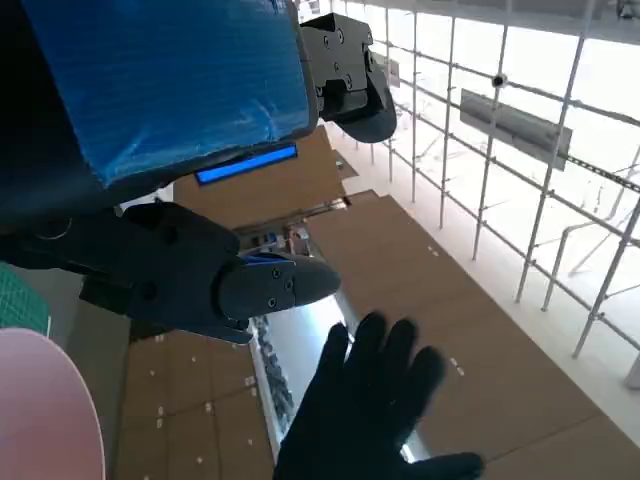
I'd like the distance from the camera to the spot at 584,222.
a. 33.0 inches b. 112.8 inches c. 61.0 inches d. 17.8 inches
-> b
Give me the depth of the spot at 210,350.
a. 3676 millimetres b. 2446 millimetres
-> b
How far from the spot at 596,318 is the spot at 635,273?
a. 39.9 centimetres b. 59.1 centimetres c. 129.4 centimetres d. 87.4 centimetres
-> a
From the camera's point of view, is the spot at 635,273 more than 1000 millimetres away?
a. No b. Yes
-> b
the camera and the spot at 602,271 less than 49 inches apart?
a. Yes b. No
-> b
